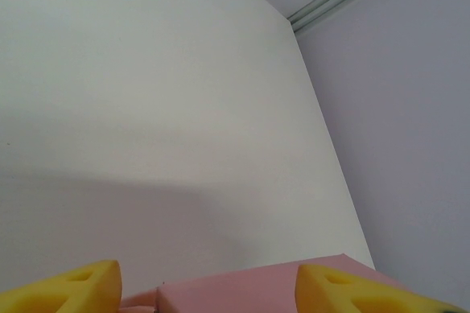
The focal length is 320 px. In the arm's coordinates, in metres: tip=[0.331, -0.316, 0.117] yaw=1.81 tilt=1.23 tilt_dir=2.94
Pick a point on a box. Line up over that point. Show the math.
Box: at (237, 311)
Spot straight below the gripper: (188, 283)
Error right in the picture: about 0.013 m
Error up in the picture: about -0.007 m
Picture right, in the arm's axes = (cos(yaw), sin(yaw)) = (cos(1.81), sin(1.81)) = (-0.237, 0.972)
Picture up, in the arm's axes = (-sin(yaw), cos(yaw)) = (-0.972, -0.237)
Move = error right * picture right + error up * picture up = 0.013 * (-0.237, 0.972) + (-0.007) * (-0.972, -0.237) = (0.004, 0.014) m
Goal = tip + move = (0.331, -0.316) + (0.004, 0.014) = (0.335, -0.302) m
Length of the move = sqrt(0.004^2 + 0.014^2) = 0.015 m
Already lined up (within 0.02 m)? 0.015 < 0.02, so yes
